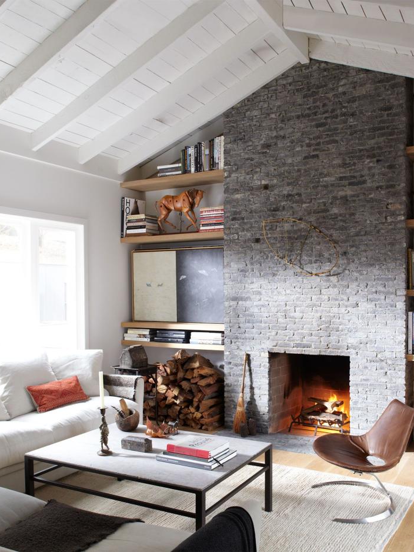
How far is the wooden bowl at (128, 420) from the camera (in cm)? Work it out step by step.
Opposite edges: (115, 420), (139, 420)
True span ≈ 16.5 cm
Apparent span = 139 - 115 = 24 px
Focal length ≈ 530 px
Distance from the camera = focal length · true span / apparent span = 530 · 16.5 / 24 = 364.4 cm
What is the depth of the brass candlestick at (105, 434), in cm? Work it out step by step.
Opposite edges: (105, 408), (105, 456)
True span ≈ 28.2 cm
Apparent span = 456 - 408 = 48 px
Distance from the camera = focal length · true span / apparent span = 530 · 28.2 / 48 = 311.4 cm
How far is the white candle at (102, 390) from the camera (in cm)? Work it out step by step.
Opposite edges: (101, 370), (102, 409)
True span ≈ 22.6 cm
Apparent span = √((102 - 101)² + (409 - 370)²) = 39 px
Distance from the camera = focal length · true span / apparent span = 530 · 22.6 / 39 = 307.1 cm
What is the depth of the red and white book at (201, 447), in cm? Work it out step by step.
Opposite edges: (166, 446), (228, 448)
True span ≈ 36.4 cm
Apparent span = √((228 - 166)² + (448 - 446)²) = 62 px
Distance from the camera = focal length · true span / apparent span = 530 · 36.4 / 62 = 311.2 cm
